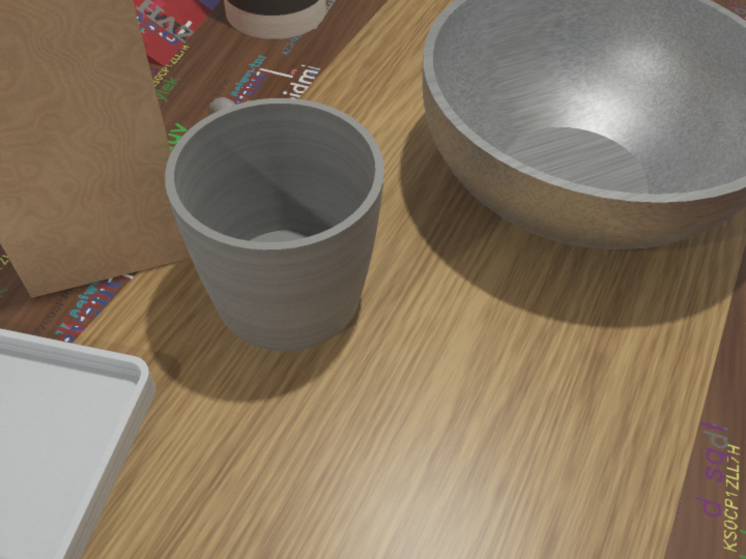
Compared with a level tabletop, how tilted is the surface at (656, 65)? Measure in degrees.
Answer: 59°
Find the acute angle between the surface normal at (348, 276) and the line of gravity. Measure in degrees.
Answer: 84°
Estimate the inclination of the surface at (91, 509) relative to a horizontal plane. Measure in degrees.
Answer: 89°
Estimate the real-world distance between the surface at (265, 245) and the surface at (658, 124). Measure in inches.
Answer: 9.0 in
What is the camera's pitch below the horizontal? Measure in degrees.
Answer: 52°
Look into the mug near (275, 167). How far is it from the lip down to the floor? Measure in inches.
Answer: 2.5 in
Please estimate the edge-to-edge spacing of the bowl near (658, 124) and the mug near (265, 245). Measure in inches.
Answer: 1.4 in
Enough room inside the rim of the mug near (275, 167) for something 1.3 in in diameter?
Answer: yes
